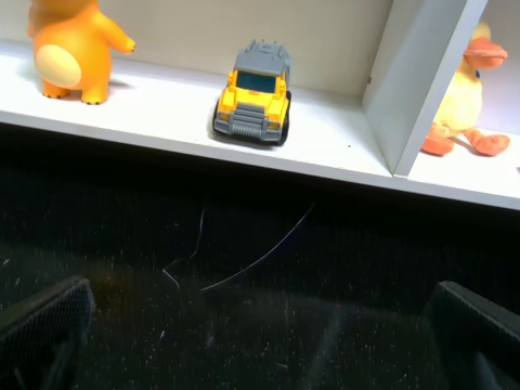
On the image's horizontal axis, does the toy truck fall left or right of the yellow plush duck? left
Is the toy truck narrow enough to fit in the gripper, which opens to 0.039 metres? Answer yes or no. no
